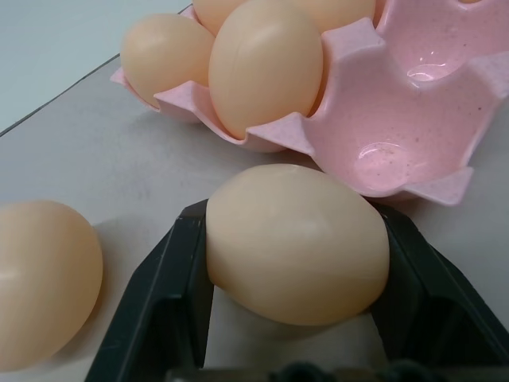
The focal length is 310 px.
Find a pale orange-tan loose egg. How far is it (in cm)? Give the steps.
Location: (298, 243)
Edge pixels: (206, 245), (388, 245)
Size in the image = 388 - 206 = 182 px
Real size ≈ 4.1 cm
Distance = focal length · real size / size in the image = 310 · 4.1 / 182 = 7.0 cm
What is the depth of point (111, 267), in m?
0.106
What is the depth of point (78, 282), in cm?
8.7
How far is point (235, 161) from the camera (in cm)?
12.2
